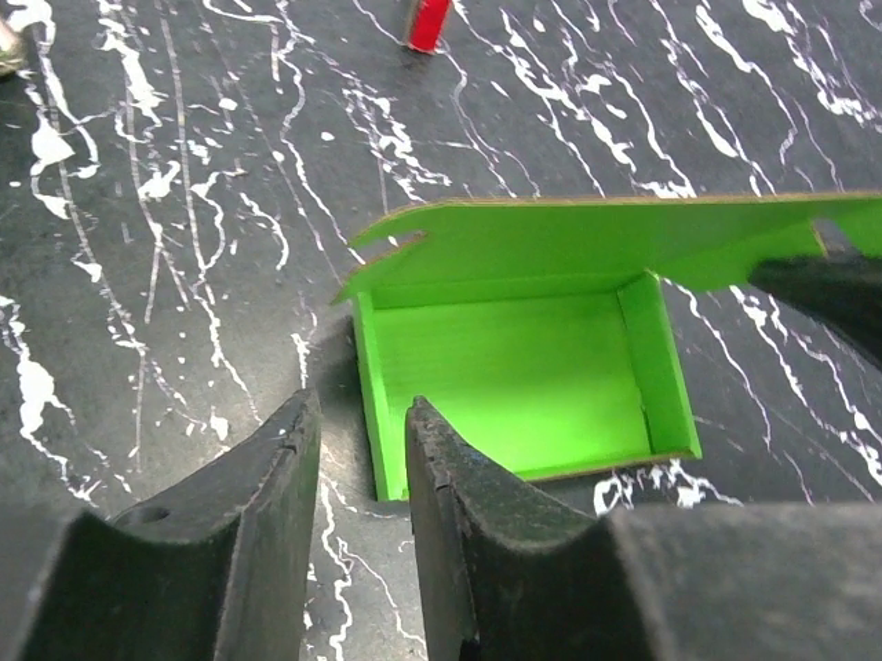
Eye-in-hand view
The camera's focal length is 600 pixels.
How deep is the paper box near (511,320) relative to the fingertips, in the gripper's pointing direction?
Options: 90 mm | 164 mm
90 mm

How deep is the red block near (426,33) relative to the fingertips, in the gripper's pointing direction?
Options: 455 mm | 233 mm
233 mm

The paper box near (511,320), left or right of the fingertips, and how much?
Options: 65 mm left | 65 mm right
65 mm right

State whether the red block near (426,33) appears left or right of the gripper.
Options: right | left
right

